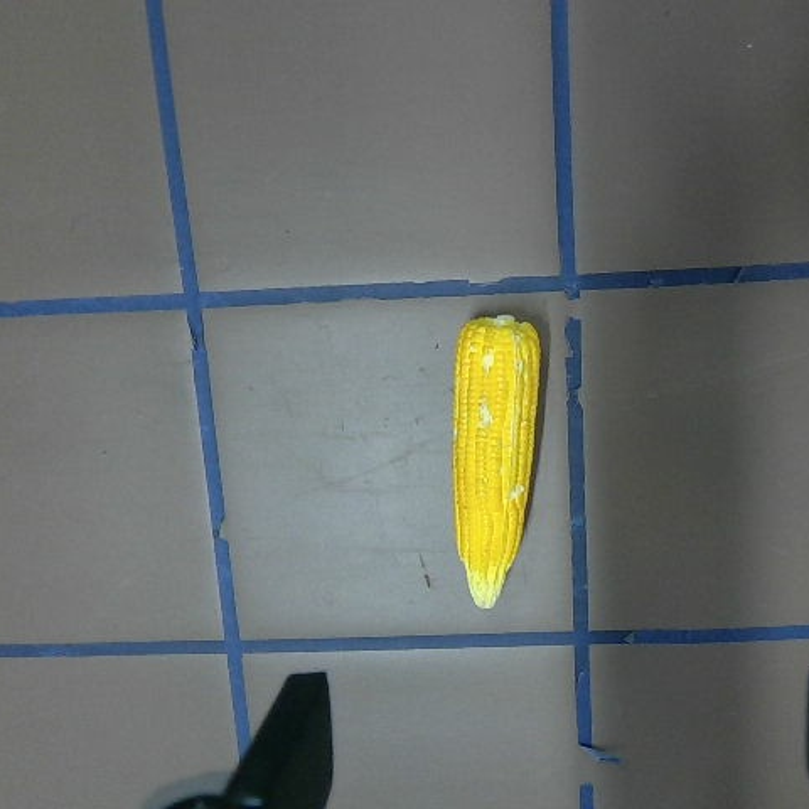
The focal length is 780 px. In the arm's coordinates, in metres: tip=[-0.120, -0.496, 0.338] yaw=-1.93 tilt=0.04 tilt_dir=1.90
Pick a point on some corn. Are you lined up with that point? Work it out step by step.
Corn: pixel (499, 353)
Going straight down, the gripper lands at: (542, 422)
Gap right in the picture ≈ -0.025 m
Gap up in the picture ≈ 0.048 m
Picture right, in the arm's axes = (cos(yaw), sin(yaw)) = (cos(-1.93), sin(-1.93)) = (-0.352, -0.936)
Picture up, in the arm's axes = (-sin(yaw), cos(yaw)) = (0.936, -0.352)
Move = gap right · picture right + gap up · picture up = -0.025 · (-0.352, -0.936) + 0.048 · (0.936, -0.352) = (0.054, 0.007) m
New position = tip + move = (-0.120, -0.496) + (0.054, 0.007) = (-0.066, -0.489) m
Distance to move = √(0.054² + 0.007²) = 0.054 m
Lined up (within 0.02 m)? 0.054 ≥ 0.02, so no
